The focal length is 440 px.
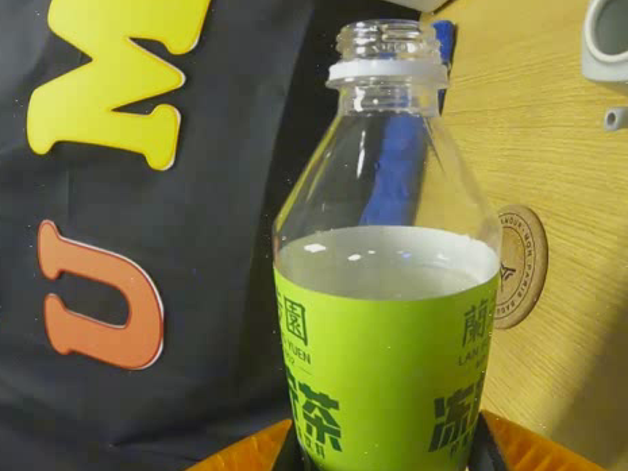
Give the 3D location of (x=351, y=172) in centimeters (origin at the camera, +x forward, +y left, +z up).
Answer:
(9.5, -0.8, 1.6)

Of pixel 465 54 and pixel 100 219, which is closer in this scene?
pixel 465 54

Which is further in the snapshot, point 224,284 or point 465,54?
point 224,284

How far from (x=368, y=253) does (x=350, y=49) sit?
0.057 meters

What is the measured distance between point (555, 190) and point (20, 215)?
820 millimetres

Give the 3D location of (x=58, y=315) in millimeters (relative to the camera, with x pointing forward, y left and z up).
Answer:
(716, 498, -165)

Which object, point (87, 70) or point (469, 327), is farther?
point (87, 70)

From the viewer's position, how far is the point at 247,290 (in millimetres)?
691

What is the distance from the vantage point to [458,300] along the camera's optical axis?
89 millimetres

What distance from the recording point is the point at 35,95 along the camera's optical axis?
0.577 meters

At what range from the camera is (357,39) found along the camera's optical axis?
9.5 cm

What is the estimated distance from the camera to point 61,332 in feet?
2.374

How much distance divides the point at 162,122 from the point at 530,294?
0.559 meters

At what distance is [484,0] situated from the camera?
0.387m

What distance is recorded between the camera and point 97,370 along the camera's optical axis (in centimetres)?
73.3

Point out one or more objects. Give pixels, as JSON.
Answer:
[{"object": "uncapped water bottle", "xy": [386, 319]}, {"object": "coaster", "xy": [523, 263]}]

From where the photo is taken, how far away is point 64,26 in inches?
21.14

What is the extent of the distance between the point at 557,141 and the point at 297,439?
0.259m
